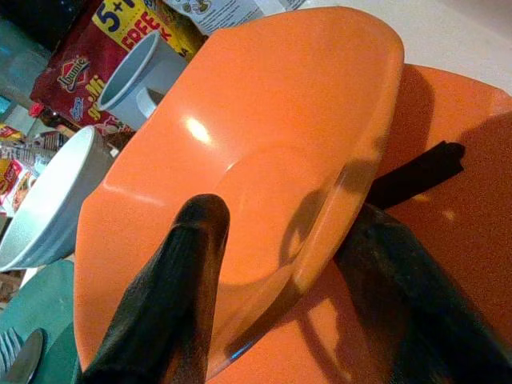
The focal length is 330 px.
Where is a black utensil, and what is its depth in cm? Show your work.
Location: (415, 172)
Edges: (408, 162), (425, 191)
Apparent size = sqrt((425 - 408)^2 + (191 - 162)^2) = 34 px
Physical size ≈ 1.2 cm
Distance = focal length * physical size / apparent size = 330 * 1.2 / 34 = 11.6 cm
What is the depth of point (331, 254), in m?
0.07
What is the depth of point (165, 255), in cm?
6.8
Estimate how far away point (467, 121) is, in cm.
11.6
